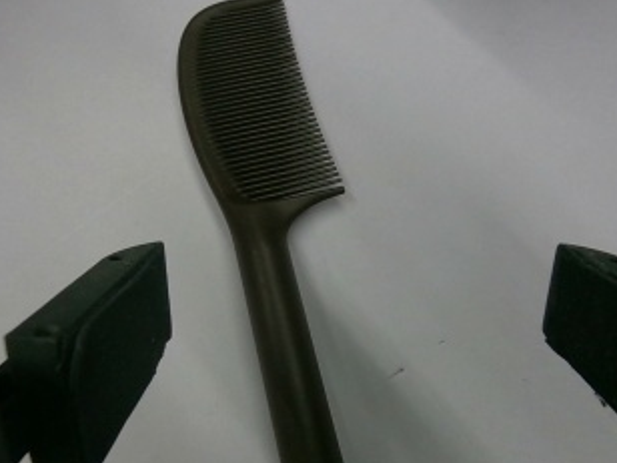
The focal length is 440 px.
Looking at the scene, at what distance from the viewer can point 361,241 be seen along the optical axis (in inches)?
6.46

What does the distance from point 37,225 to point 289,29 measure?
0.13 m

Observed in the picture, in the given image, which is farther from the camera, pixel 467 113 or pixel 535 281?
pixel 467 113

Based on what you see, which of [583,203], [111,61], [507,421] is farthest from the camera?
[111,61]

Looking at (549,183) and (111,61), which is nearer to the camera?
(549,183)

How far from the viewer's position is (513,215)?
0.16m

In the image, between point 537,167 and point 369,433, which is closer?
point 369,433

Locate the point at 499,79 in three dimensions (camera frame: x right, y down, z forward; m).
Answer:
(0.080, -0.064, 0.180)

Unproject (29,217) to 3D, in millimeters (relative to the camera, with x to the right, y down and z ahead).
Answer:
(-112, -6, 176)

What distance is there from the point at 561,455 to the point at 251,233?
0.13m

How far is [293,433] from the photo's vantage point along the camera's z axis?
0.14 meters

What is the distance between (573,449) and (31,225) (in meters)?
0.21

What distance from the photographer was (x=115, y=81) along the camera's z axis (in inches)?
7.54

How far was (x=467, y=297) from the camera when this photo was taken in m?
0.15

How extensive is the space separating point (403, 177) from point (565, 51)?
0.09m

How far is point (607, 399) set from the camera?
0.253 feet

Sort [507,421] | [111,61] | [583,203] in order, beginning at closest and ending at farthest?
[507,421]
[583,203]
[111,61]

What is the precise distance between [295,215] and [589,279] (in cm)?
10.2

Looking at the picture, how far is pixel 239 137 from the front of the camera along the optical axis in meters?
0.18

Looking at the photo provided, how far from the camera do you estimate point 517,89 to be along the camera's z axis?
179 millimetres

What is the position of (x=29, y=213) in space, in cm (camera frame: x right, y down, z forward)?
(-11.2, -0.7, 17.6)

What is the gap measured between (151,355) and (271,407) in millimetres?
73

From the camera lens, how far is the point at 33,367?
59 millimetres
